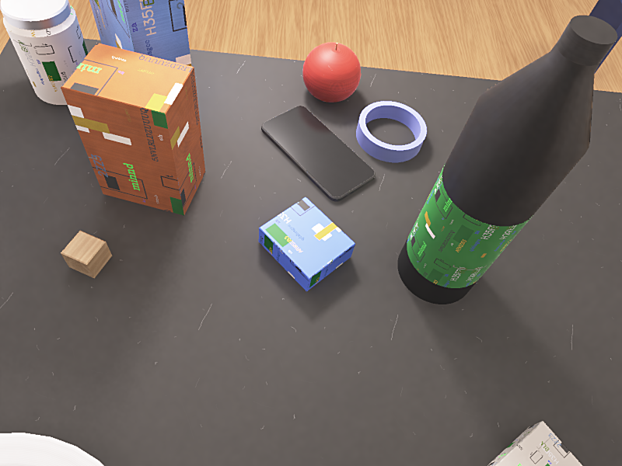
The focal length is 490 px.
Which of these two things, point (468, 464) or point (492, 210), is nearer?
point (492, 210)

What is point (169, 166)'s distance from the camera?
496mm

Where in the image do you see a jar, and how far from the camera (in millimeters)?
(45, 43), 558 millimeters

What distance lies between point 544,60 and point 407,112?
1.151 feet

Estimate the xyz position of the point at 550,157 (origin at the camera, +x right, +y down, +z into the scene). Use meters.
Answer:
(0.169, -0.053, 0.343)

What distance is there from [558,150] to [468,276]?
176 millimetres

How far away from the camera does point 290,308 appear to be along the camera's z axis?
516mm

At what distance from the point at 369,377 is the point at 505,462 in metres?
0.139

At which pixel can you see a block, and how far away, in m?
(86,254), 0.491 m

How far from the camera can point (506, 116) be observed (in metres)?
0.345

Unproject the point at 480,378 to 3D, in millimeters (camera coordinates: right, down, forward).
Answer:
(173, 149, 497)

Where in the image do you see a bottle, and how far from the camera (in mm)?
(505, 165), 357 mm

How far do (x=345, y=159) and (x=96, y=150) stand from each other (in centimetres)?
29.6

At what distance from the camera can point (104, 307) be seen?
19.48 inches

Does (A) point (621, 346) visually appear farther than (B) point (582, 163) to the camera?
No

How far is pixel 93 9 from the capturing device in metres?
0.613

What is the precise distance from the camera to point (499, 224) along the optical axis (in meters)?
0.407

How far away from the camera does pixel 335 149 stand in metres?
0.639

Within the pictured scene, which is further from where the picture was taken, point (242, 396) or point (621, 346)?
point (621, 346)

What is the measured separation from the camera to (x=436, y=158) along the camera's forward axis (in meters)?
0.662
